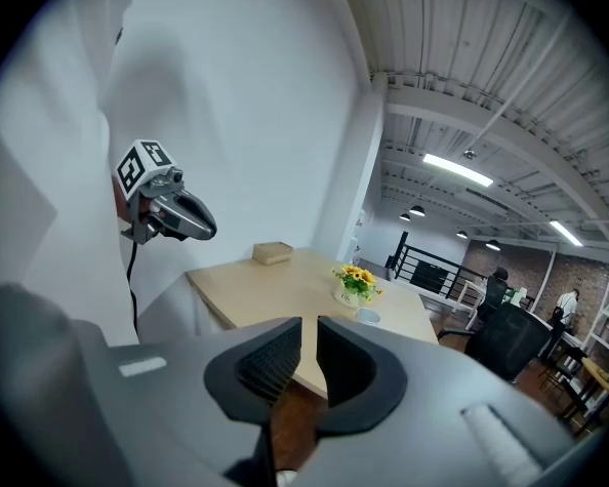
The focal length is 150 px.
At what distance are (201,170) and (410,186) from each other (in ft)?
17.288

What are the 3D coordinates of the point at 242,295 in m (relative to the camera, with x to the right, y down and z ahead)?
(-0.208, 0.175, 0.487)

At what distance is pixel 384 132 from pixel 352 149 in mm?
1739

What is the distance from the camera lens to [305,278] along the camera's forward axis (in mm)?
746

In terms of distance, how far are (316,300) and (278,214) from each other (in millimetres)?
530

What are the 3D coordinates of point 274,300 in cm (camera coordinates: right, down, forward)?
(-10.5, 19.9, 51.5)

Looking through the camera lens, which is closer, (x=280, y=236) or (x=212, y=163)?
(x=212, y=163)

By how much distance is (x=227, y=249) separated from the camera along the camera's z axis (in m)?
0.641

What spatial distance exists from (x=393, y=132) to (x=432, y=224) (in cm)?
364.4

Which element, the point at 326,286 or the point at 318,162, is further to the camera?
the point at 318,162

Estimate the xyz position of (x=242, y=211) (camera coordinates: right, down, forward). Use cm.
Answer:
(-27.6, -14.1, 65.8)

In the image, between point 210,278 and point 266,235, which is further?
point 266,235

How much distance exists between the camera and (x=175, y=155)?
35.1 centimetres

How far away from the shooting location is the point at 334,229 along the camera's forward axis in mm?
1465

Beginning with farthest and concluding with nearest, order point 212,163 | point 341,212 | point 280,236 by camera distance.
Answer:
1. point 341,212
2. point 280,236
3. point 212,163

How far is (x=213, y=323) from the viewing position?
1.608ft

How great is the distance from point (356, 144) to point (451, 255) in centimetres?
534.7

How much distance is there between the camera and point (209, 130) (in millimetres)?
405

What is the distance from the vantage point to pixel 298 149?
82.4cm

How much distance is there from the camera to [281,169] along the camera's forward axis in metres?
0.775

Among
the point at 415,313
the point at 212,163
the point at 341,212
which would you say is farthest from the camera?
the point at 341,212

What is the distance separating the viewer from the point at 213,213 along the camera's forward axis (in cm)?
53.8

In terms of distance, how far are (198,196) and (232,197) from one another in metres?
0.144
